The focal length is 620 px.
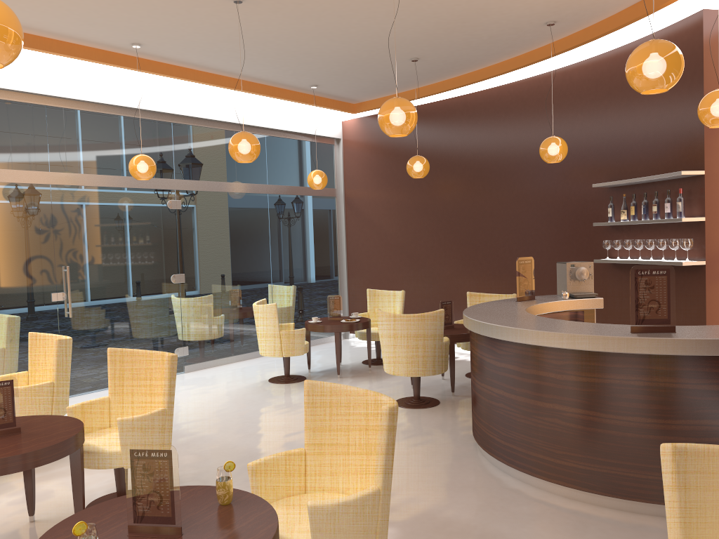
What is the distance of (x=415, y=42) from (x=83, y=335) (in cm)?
524

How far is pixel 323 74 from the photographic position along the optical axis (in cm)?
844

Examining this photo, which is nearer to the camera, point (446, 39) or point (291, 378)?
point (446, 39)

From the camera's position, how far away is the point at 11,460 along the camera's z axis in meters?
3.22

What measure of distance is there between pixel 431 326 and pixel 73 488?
11.6 feet

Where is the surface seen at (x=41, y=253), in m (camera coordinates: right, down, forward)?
(-3.62, -0.19, 7.08)

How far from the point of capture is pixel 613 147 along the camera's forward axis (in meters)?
7.17

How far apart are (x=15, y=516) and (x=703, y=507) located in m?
4.03

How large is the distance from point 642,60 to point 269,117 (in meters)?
6.91

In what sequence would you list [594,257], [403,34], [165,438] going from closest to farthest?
[165,438] → [403,34] → [594,257]

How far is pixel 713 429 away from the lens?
11.8 ft

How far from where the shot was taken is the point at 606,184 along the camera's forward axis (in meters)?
6.97

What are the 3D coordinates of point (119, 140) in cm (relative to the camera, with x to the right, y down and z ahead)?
(-300, -162, 779)

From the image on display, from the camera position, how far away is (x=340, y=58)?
7758 millimetres

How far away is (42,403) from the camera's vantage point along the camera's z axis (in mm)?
4999

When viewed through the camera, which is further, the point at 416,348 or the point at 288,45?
the point at 288,45

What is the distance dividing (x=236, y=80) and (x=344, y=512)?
715 cm

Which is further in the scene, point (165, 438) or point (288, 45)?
point (288, 45)

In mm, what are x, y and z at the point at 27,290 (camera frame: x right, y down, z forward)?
(-3720, 240, 6967)

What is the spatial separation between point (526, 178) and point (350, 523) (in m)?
6.64

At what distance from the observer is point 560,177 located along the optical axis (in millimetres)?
7900

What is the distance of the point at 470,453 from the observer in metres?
4.98

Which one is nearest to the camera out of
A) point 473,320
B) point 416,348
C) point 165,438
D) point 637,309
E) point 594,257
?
point 637,309
